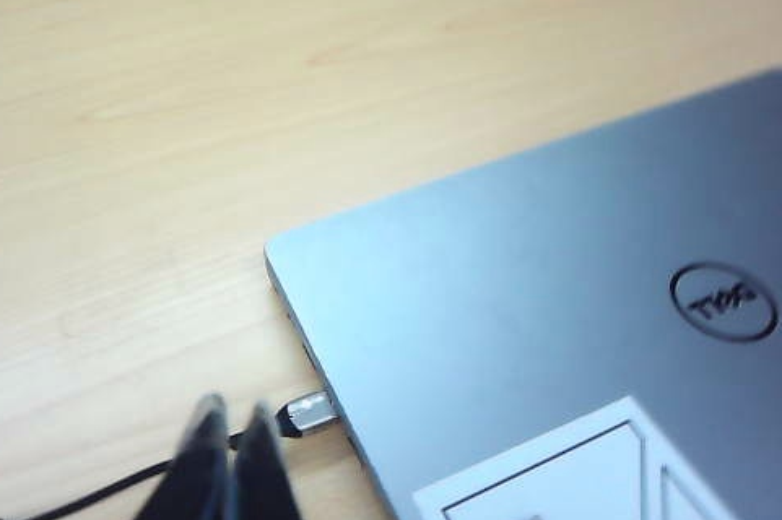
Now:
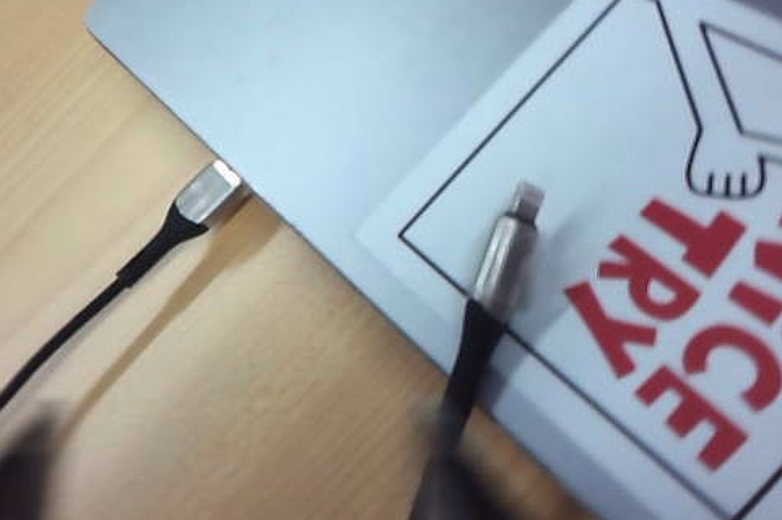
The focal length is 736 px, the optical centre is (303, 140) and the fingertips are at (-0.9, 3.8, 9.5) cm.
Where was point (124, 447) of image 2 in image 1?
out of view
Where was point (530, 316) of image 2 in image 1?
out of view
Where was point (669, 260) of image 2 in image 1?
out of view
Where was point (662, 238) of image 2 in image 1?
out of view
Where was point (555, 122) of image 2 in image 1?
[562, 486]
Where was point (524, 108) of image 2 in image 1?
[545, 465]
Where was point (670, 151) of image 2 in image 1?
out of view
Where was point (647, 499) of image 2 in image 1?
out of view
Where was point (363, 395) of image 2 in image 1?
out of view
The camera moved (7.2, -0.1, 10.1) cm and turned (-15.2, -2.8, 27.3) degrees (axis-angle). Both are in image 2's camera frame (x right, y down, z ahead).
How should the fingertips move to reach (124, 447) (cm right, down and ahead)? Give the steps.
Same point in image 1: out of view, so can't triangulate
Depth by eye ≈ 18.8 cm
Right of the camera = (x − centre x) × depth / focal length = (124 − 303) × 18.8 / 736 = -4.6 cm
Down from the camera = (y − centre y) × depth / focal length = (447 − 140) × 18.8 / 736 = 7.8 cm
From the fingertips = (right, down, depth) − fingertips = (-4.6, 7.8, 18.8) − (-0.9, 3.8, 9.5) = (-3.7, 4.0, 9.3) cm
Between the fingers? no
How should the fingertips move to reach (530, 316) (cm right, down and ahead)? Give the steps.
Same point in image 1: out of view, so can't triangulate
Depth by eye ≈ 14.2 cm
Right of the camera = (x − centre x) × depth / focal length = (530 − 303) × 14.2 / 736 = 4.4 cm
Down from the camera = (y − centre y) × depth / focal length = (316 − 140) × 14.2 / 736 = 3.4 cm
From the fingertips = (right, down, depth) − fingertips = (4.4, 3.4, 14.2) − (-0.9, 3.8, 9.5) = (5.3, -0.4, 4.7) cm
Between the fingers? no
